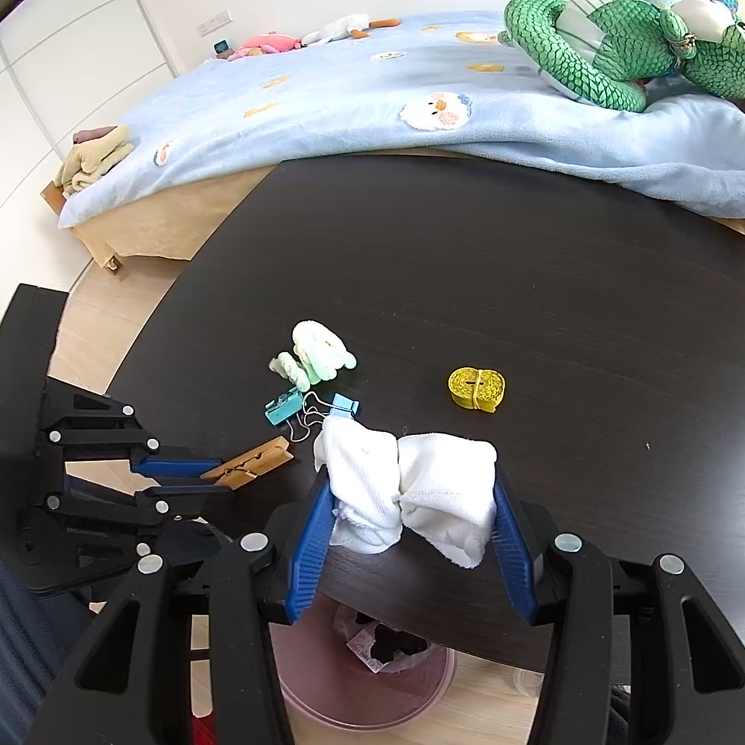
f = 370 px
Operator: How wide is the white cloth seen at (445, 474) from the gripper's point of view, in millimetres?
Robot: 27
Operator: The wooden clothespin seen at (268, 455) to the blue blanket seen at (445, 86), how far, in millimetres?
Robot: 469
